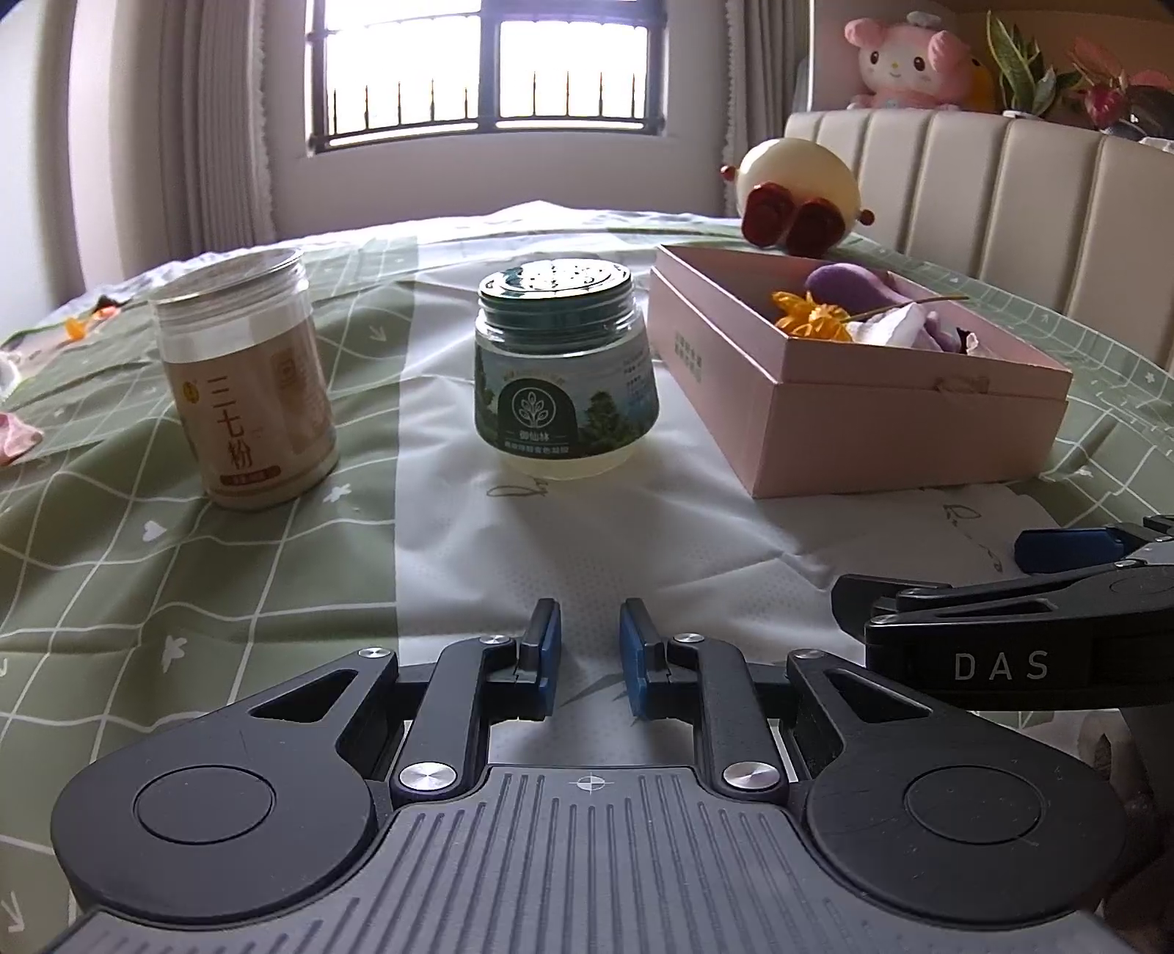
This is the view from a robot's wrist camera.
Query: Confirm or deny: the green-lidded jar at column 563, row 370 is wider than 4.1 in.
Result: No.
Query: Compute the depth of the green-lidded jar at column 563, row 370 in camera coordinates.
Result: 21 cm.
